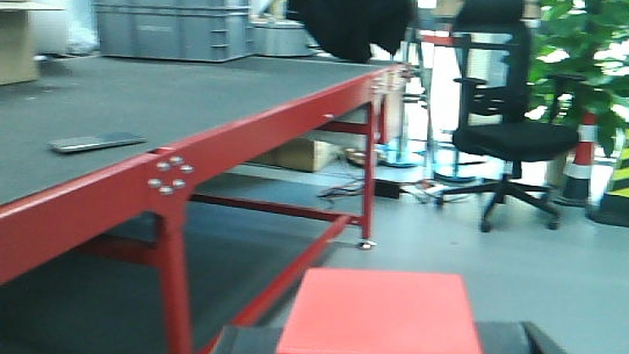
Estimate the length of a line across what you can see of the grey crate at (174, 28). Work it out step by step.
Actual size ~ 19.5 cm
Edge pixels: (174, 58), (175, 9)
Size in the image = sqrt((175 - 174)**2 + (58 - 9)**2) = 49 px
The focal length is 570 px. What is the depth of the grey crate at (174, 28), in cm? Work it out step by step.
Distance = focal length * actual size / size in the image = 570 * 19.5 / 49 = 226.8 cm
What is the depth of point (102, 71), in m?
2.075
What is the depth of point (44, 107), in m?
1.463
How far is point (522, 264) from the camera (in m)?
2.408
